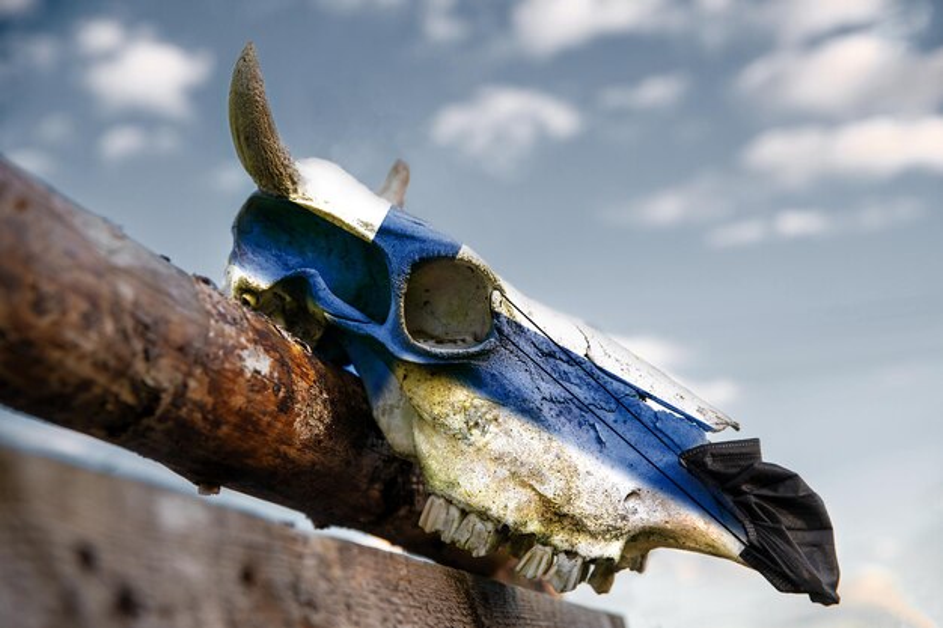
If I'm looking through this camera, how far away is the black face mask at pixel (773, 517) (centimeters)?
~114.5 centimetres.
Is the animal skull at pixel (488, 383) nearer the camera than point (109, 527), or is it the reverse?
Point (109, 527).
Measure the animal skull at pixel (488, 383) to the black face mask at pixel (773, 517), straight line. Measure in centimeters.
~22.1 centimetres.
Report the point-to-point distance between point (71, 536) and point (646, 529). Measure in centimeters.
~47.4 centimetres.
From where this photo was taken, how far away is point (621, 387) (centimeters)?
~118.1 centimetres.
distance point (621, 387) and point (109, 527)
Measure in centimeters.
~47.1 centimetres.
